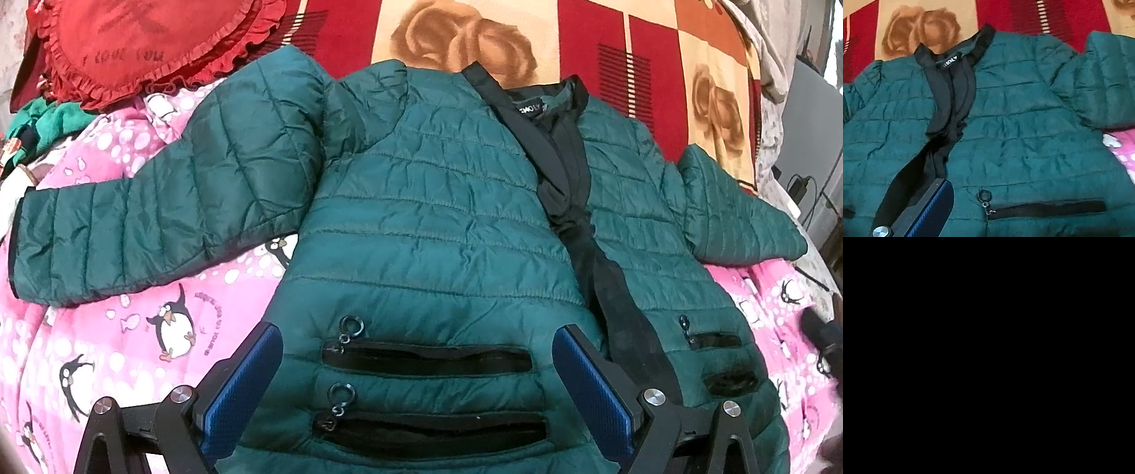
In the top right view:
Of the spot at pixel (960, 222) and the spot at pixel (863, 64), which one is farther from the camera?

spot at pixel (863, 64)

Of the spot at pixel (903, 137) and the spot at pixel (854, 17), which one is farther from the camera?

spot at pixel (854, 17)

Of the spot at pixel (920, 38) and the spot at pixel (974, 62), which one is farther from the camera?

spot at pixel (920, 38)

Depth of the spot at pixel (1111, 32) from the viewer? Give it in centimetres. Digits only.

41.7

